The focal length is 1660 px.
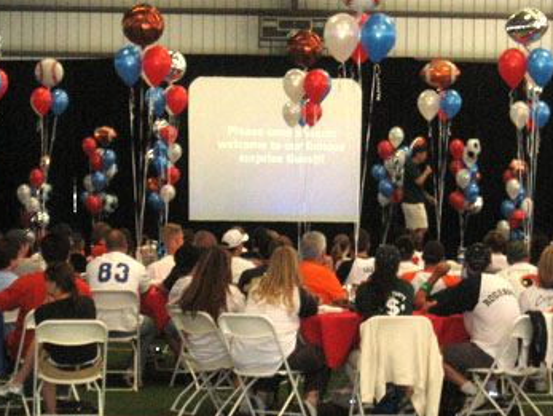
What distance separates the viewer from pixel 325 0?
91.3ft

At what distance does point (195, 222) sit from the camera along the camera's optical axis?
2693 centimetres

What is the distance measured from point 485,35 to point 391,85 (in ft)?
6.03

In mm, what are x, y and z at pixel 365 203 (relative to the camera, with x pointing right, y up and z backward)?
(1536, 82, -28502)

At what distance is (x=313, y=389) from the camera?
9.64 m

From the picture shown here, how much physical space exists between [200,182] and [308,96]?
7.48 meters

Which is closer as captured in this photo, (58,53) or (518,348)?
(518,348)

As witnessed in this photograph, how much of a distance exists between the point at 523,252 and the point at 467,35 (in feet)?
51.8

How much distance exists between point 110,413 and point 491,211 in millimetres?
19381

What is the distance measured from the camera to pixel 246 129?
2617cm

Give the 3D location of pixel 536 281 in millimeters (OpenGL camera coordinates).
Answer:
(1853, -523, -11784)

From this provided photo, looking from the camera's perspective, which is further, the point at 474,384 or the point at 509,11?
the point at 509,11

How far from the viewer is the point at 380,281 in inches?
362

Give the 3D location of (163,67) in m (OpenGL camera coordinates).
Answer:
(-1.19, 1.48, -17.52)

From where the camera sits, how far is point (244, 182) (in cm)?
2597

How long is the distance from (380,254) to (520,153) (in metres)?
16.1

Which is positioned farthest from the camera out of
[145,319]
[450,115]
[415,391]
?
[450,115]

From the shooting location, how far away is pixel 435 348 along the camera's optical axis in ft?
29.7

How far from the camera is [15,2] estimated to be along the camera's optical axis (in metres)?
27.8

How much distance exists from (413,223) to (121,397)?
43.8 feet

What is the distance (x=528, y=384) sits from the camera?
1213 cm

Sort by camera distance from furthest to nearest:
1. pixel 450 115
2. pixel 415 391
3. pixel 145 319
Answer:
pixel 450 115
pixel 145 319
pixel 415 391

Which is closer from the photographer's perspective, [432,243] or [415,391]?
[415,391]
